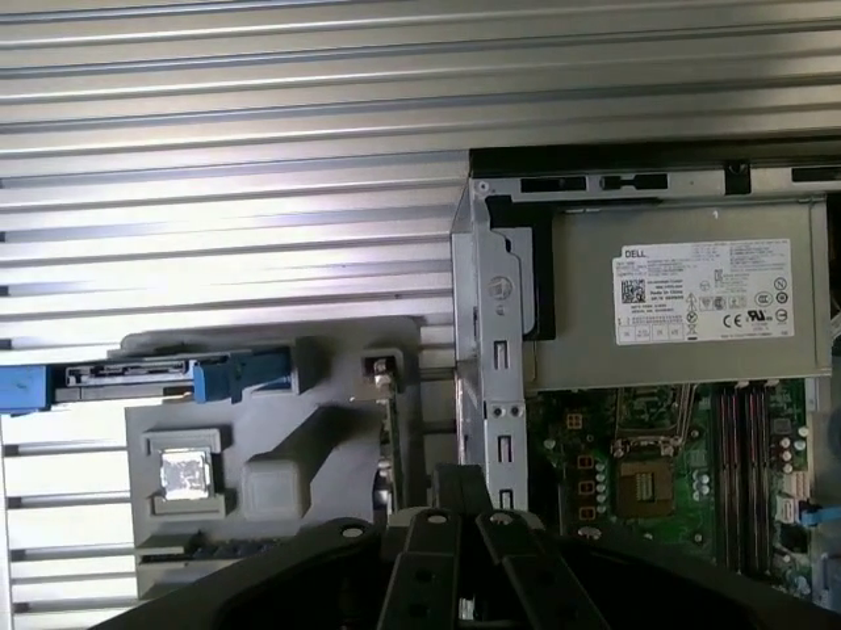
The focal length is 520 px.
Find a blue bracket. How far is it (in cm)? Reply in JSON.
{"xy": [24, 383], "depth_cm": 22.3}
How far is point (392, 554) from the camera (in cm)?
10.5
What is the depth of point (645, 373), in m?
0.223
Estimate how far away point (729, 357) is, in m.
0.223
